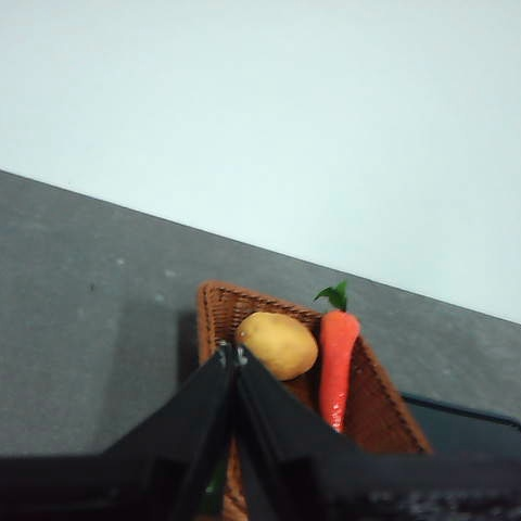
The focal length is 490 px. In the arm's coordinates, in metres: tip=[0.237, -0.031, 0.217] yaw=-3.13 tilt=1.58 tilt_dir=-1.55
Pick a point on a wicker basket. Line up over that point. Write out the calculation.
Wicker basket: at (379, 414)
Going straight down, the gripper lands: below the picture
Error right in the picture ≈ 0.198 m
Error up in the picture ≈ 0.256 m
Picture right, in the arm's axes = (cos(yaw), sin(yaw)) = (cos(-3.13), sin(-3.13)) = (-1.000, -0.012)
Picture up, in the arm's axes = (-sin(yaw), cos(yaw)) = (0.012, -1.000)
Move = error right × picture right + error up × picture up = 0.198 × (-1.000, -0.012) + 0.256 × (0.012, -1.000) = (-0.195, -0.258) m
New position = tip + move = (0.237, -0.031) + (-0.195, -0.258) = (0.042, -0.289) m
Length of the move = √((-0.195)² + (-0.258)²) = 0.323 m
Already lined up (within 0.02 m)? 0.323 ≥ 0.02, so no
